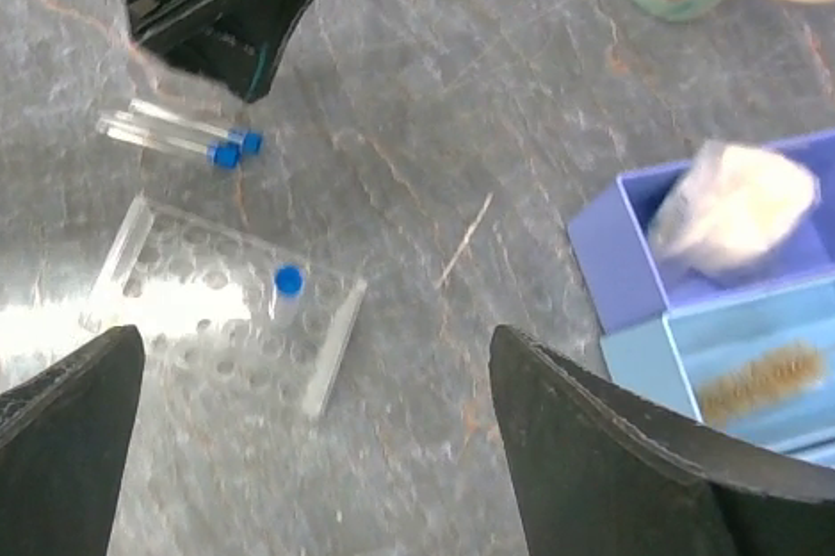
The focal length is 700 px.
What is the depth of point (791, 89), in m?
0.47
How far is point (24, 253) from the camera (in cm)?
39.1
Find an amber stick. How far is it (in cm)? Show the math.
Location: (764, 387)
Endpoints: (789, 342), (809, 389)
Apparent size = sqrt((809 - 789)^2 + (389 - 342)^2) = 51 px
Actual size: about 2.6 cm
Distance = focal length * actual size / apparent size = 700 * 2.6 / 51 = 35.7 cm
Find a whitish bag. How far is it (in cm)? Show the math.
Location: (729, 204)
Endpoints: (691, 268), (774, 152)
Apparent size = sqrt((774 - 691)^2 + (268 - 152)^2) = 143 px
Actual size: about 7.6 cm
Distance = focal length * actual size / apparent size = 700 * 7.6 / 143 = 37.2 cm
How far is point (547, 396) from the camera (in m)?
0.11
